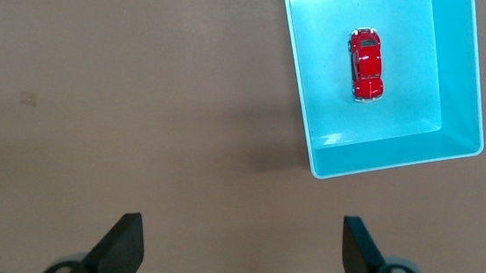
Q: What is the remaining forward travel for the fingers to reach the box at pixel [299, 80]?
A: Roughly 31.1cm.
Q: how much sideways and how much vertical for the gripper to target the toy
A: About 16.3cm to the right and 6.9cm up.
Q: Does the TCP fall short of the toy after 21cm along its heading?
A: yes
Q: Do we move right or left to line up with the box?
A: Right!
